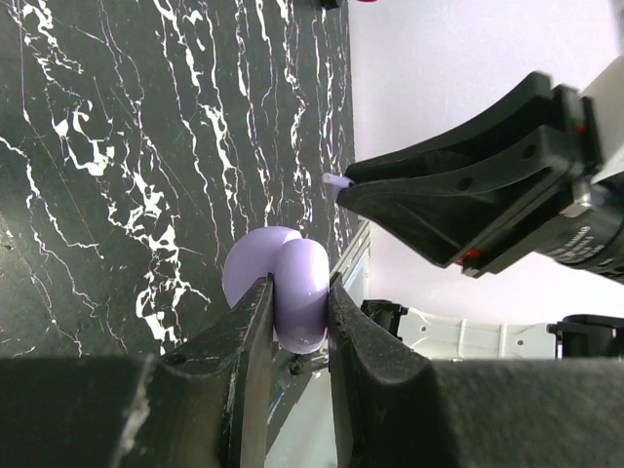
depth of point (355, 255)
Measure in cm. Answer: 80.5 centimetres
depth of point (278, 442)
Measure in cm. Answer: 54.5 centimetres
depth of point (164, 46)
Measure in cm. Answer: 28.2 centimetres
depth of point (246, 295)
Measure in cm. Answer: 12.1 centimetres
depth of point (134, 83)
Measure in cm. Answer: 26.1 centimetres
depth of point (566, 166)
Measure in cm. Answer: 15.8 centimetres
